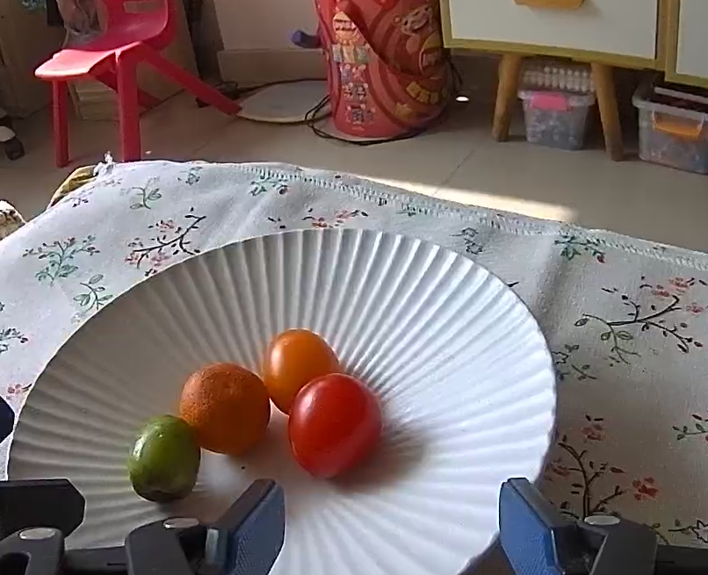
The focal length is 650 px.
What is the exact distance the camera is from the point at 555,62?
3.485 ft

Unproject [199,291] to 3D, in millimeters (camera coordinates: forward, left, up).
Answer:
(306, 73, -1)

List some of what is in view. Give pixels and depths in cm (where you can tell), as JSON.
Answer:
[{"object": "red chair", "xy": [115, 41]}, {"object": "white ribbed plate", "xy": [448, 305], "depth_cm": 27.1}, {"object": "red tomato", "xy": [334, 424], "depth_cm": 22.6}, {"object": "smooth orange fruit", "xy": [300, 355], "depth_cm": 25.9}]

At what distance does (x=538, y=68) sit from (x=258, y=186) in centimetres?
83.7

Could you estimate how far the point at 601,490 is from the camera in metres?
0.225

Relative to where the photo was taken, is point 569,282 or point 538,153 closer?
point 569,282

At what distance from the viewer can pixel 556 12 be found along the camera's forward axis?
96.5 cm

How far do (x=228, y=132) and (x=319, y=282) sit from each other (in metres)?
1.207

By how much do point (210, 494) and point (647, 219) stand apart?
35.32 inches

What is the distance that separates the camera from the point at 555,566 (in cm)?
8.6

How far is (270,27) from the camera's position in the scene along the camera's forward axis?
1589mm

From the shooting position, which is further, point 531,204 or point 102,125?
point 102,125

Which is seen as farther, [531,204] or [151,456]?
[531,204]

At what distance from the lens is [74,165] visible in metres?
1.445

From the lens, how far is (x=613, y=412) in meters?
0.253

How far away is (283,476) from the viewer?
0.807ft

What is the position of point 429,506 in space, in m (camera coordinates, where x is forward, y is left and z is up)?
(0.199, -0.024, -0.070)

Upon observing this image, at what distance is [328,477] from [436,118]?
114.1cm
